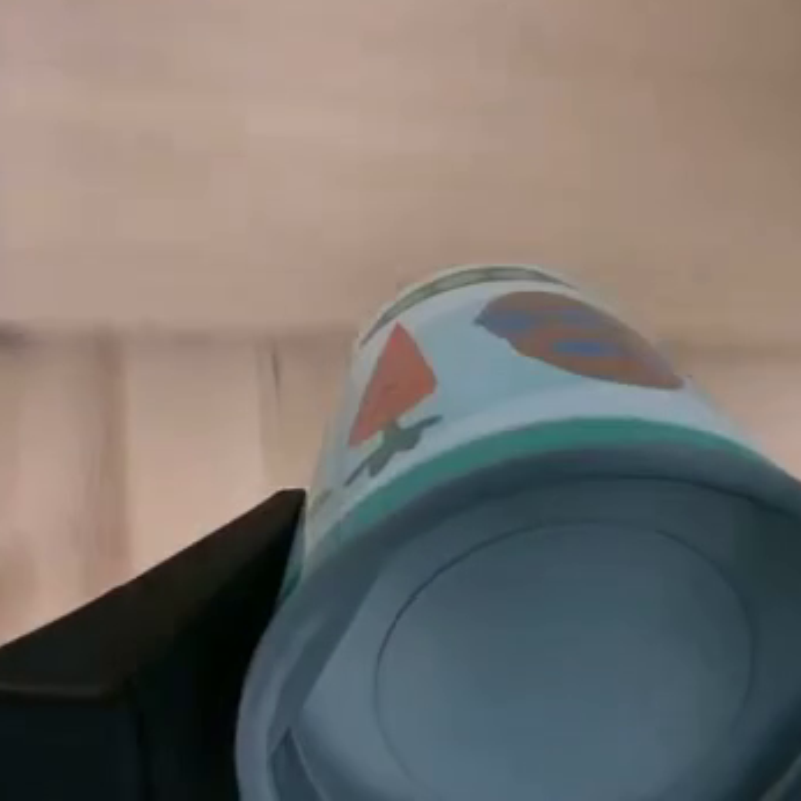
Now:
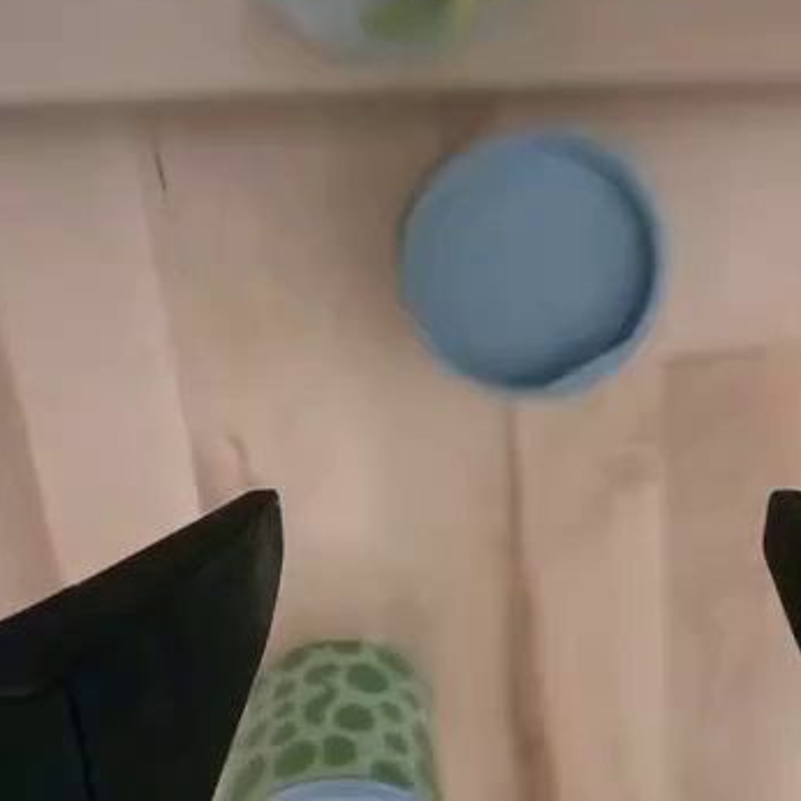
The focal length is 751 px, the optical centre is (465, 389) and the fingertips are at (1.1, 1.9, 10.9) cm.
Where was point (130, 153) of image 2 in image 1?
[253, 362]
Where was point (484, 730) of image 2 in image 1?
out of view
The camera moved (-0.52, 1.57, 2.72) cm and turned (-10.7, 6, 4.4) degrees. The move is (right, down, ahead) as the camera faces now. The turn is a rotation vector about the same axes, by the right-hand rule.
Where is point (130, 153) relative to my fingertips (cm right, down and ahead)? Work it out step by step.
In image 1: (253, 362)
Lens distortion: small
With the camera's turn undone = (253, 362) rotated by (10.7, -6, -4.4) degrees = (152, 236)
Disparity in y = 236 - 153 = 83 px
Pixels from centre = 236 - 389 = -153 px
Depth = (focal length * move down - pixels from centre * move ahead) / disparity = (751 * 1.57 - (-153) * 2.72) / 83 = (1179.07 - (-416.16)) / 83 = 1595.23 / 83 = 19.2 cm
Right of the camera = (x - centre x) * depth / focal length = (130 - 465) * 19.2 / 751 = -8.6 cm
Down from the camera = (y - centre y) * depth / focal length = (153 - 389) * 19.2 / 751 = -6.0 cm
Offset = (right, down, depth) - fingertips = (-8.6, -6.0, 19.2) - (1.1, 1.9, 10.9) = (-9.7, -7.9, 8.3) cm
Between the fingers? no
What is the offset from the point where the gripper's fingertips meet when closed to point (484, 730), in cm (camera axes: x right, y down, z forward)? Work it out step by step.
In image 1: out of view, so can't triangulate
Depth by eye ≈ 25.8 cm
Right of the camera = (x - centre x) * depth / focal length = (484 - 465) * 25.8 / 751 = 0.7 cm
Down from the camera = (y - centre y) * depth / focal length = (730 - 389) * 25.8 / 751 = 11.7 cm
Offset = (right, down, depth) - fingertips = (0.7, 11.7, 25.8) - (1.1, 1.9, 10.9) = (-0.4, 9.8, 14.9) cm
Between the fingers? no
